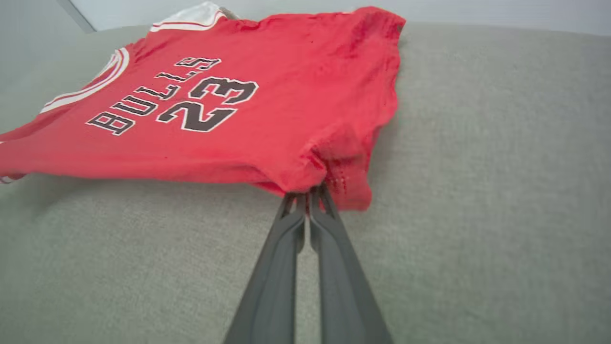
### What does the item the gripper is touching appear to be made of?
Fabric

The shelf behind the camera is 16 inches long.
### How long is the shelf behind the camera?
16 inches

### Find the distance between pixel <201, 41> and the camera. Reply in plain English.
In this image, the depth of pixel <201, 41> is roughly 0.361 metres.

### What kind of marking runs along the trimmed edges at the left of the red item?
White bands with thin stripes

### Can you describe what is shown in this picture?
A gripper is holding the edge of a red Bulls jersey that lies on a grey surface.

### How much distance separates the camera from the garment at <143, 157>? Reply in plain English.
Measured from the camera, the garment at <143, 157> is 0.190 metres away.

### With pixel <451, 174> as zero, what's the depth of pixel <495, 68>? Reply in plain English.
The depth of pixel <495, 68> exceeds that of pixel <451, 174> by 0.078 metres.

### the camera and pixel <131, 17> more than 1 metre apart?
no

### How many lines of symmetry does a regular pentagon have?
A regular pentagon has five lines of symmetry.

